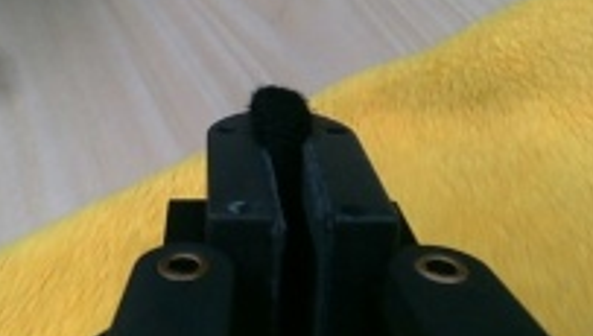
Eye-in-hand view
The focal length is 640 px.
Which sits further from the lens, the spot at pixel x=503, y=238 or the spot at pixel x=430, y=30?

The spot at pixel x=430, y=30

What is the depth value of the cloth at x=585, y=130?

17.9 cm

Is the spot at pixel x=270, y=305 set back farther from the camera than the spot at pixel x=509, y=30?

Nope

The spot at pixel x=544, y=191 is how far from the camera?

17.1 cm

